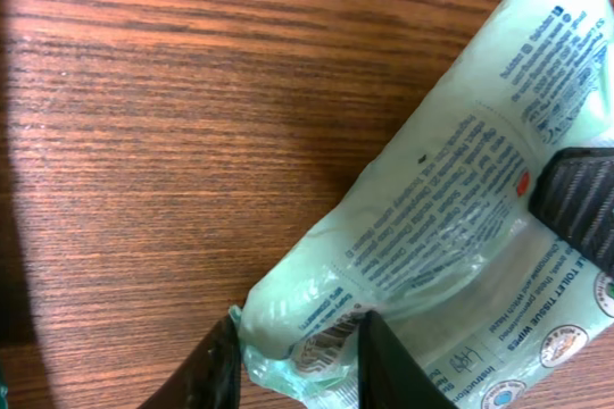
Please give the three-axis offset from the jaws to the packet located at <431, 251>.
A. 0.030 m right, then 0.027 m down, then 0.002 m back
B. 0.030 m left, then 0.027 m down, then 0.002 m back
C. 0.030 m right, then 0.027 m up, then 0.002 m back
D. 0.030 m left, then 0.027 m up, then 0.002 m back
C
